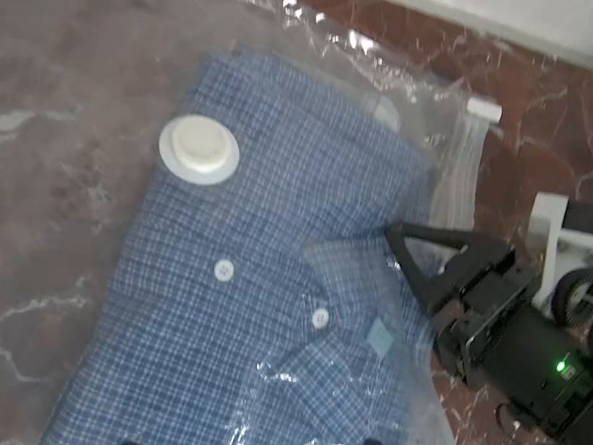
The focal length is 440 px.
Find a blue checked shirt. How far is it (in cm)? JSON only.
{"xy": [250, 396], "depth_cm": 27.0}
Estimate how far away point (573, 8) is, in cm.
51.6
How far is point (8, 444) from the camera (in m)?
0.259
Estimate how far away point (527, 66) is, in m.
0.522
